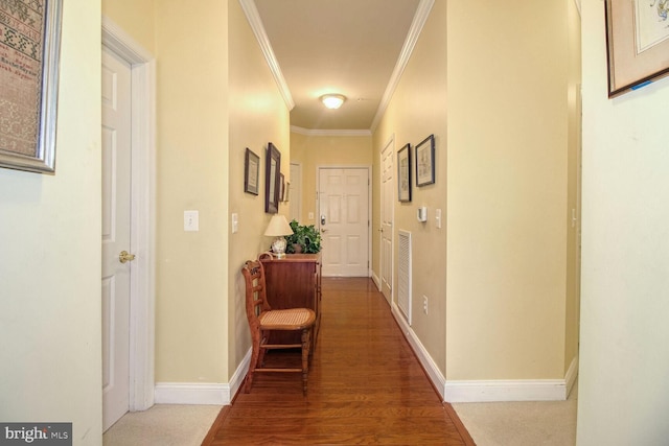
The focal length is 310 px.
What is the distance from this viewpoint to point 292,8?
2.33 m

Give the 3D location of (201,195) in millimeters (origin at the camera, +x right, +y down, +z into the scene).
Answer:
(-801, -163, 1866)

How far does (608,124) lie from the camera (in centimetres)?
87

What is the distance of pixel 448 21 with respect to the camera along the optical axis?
1.88 meters

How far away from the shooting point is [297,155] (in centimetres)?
552

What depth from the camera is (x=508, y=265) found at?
1919 mm

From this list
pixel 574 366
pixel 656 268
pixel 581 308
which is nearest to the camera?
pixel 656 268

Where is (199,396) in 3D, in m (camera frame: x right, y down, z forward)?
(-0.82, 1.05, 1.88)

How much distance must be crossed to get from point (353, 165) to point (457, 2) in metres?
3.82

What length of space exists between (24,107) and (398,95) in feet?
10.2

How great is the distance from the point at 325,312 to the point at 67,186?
309 centimetres

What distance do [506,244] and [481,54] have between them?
1.17 m

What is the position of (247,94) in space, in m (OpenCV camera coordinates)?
(-0.63, -0.94, 2.26)

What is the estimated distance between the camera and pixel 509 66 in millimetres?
1885

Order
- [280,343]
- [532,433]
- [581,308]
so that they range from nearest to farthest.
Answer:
[581,308] < [532,433] < [280,343]

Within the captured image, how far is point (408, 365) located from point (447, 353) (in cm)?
57

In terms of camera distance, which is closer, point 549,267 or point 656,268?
point 656,268

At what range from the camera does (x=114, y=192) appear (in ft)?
5.44

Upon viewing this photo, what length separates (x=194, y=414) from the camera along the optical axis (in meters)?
1.79

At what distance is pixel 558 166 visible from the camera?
1.90 m

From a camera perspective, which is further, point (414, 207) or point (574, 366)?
point (414, 207)

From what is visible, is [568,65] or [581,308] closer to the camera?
[581,308]

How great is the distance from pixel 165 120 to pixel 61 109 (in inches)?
40.0
